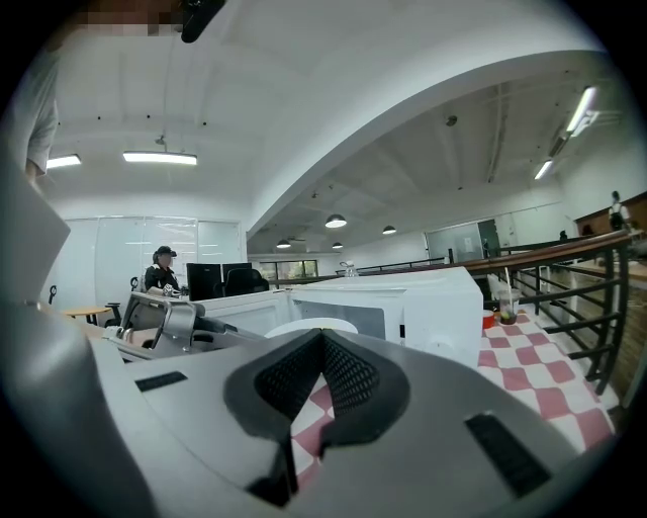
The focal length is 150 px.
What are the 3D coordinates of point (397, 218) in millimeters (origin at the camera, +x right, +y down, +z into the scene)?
(2682, -1447, 5211)

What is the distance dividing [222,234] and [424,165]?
16.081 ft

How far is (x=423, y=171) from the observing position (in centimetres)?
320.8

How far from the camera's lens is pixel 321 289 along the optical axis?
13.21 inches

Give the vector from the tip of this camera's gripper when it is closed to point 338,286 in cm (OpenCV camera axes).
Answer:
(3.5, 0.9, 20.7)

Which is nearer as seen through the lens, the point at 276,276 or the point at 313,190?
the point at 313,190

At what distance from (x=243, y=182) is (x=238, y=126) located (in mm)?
1351

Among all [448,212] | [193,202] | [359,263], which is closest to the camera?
[193,202]

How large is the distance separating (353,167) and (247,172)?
2.528 m

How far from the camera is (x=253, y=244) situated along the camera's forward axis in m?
4.787

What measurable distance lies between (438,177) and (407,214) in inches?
68.89

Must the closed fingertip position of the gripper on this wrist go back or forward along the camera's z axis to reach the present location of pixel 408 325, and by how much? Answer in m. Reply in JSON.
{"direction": "forward", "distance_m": 0.069}

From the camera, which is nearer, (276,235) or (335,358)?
(335,358)

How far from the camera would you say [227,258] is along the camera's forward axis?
289.8cm

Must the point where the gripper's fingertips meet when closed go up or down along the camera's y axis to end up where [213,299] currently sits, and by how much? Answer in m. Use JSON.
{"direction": "down", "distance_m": 0.046}

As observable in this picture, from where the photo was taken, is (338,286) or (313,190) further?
(313,190)

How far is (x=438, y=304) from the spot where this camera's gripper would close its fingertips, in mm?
147

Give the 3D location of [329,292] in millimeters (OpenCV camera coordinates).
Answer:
(9, 76, 320)

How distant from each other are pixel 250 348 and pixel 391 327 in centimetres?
22.2

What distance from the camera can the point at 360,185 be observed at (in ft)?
12.685

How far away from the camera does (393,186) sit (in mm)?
3958

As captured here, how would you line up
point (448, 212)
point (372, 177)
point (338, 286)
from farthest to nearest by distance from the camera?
1. point (448, 212)
2. point (372, 177)
3. point (338, 286)

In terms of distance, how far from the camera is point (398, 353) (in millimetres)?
68

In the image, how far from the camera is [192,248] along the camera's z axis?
2.445 meters

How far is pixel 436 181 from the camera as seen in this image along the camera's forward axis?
11.620 ft

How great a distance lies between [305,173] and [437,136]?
111.05 inches

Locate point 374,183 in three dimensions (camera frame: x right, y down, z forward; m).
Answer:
(1.356, -2.017, 3.826)
